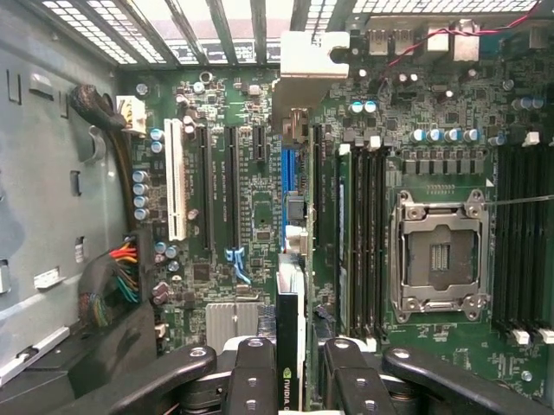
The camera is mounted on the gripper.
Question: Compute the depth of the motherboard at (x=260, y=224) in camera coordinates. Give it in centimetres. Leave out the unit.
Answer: 25.6

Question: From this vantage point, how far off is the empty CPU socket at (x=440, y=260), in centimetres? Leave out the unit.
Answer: 25.9

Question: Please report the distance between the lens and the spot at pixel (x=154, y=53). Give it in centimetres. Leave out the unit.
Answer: 21.6

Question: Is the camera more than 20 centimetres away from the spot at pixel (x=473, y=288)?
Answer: Yes

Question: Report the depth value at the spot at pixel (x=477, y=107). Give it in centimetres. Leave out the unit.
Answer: 25.1

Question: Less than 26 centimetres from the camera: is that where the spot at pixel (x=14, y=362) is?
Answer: Yes

